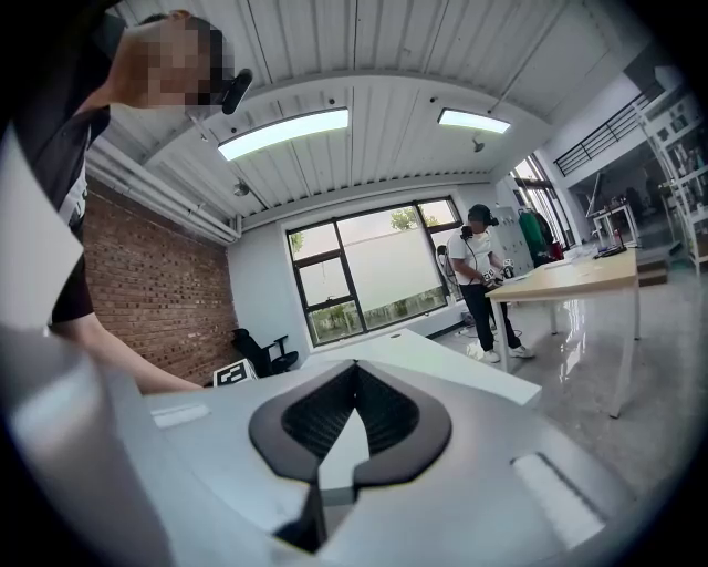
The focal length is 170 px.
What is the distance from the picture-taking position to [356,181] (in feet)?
8.469

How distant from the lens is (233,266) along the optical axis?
8.239ft

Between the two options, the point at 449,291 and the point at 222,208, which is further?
the point at 449,291

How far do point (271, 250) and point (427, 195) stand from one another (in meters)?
3.138

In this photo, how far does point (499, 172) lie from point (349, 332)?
15.397 feet

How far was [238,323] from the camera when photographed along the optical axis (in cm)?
237.9

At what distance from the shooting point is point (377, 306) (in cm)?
285.2

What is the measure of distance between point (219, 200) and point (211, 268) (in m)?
1.019

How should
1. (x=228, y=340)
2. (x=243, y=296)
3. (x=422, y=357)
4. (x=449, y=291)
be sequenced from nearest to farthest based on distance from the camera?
(x=422, y=357) < (x=228, y=340) < (x=243, y=296) < (x=449, y=291)

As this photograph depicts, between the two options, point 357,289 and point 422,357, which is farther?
point 357,289

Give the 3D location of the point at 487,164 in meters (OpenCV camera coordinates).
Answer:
(2.792, -2.447, 2.642)

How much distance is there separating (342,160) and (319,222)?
3.997ft

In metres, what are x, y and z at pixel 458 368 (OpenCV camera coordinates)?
(0.263, 0.237, 0.367)

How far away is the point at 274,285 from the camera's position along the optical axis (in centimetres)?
255.2

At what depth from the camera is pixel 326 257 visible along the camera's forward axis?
9.491 ft

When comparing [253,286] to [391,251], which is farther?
[391,251]

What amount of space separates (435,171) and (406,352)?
3.415m

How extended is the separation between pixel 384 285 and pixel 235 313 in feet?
8.543

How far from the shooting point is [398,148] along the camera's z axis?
80.18 inches

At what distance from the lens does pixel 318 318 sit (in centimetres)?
277.3

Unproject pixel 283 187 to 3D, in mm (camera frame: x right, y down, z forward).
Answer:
(-1122, -1365, 2227)

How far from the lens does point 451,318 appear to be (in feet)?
8.491

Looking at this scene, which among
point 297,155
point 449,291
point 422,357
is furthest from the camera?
point 449,291
